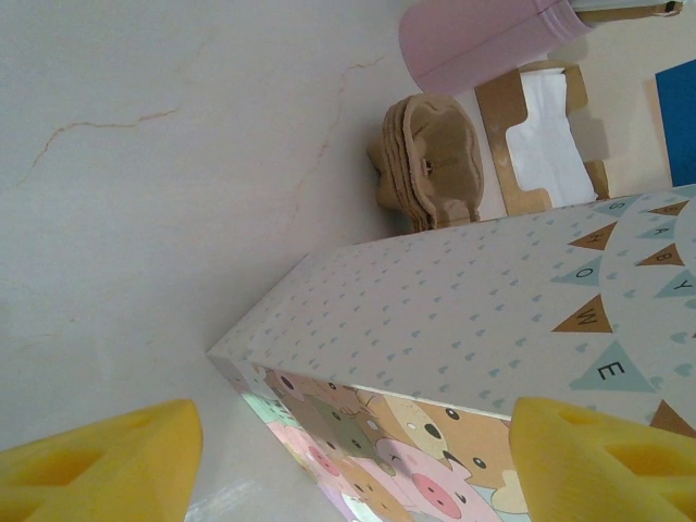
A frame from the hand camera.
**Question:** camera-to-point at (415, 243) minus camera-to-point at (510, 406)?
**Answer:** about 0.121 metres

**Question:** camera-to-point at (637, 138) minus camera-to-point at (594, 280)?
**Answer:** about 0.513 metres

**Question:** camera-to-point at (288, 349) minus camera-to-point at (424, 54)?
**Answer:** about -0.202 metres

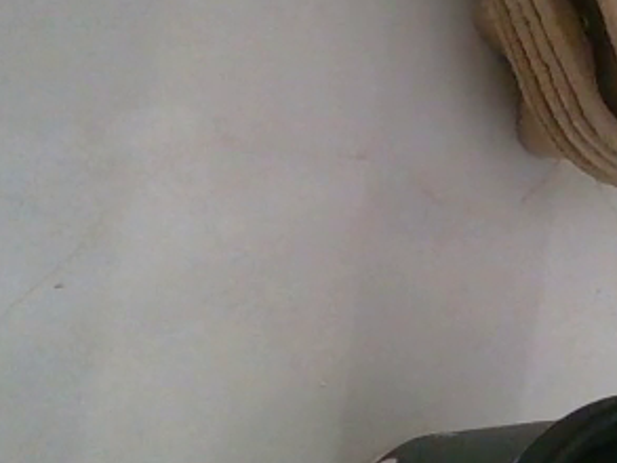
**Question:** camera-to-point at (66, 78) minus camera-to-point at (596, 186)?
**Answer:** about -0.059 metres

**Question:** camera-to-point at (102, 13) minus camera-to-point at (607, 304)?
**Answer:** about -0.045 metres

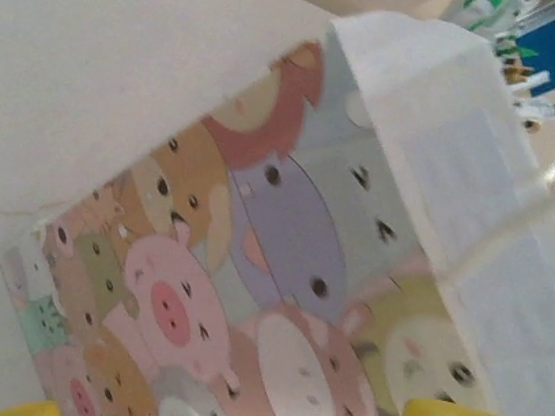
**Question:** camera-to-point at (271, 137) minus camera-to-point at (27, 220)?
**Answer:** about -0.172 metres

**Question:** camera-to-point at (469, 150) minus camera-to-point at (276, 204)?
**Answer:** about 0.068 metres

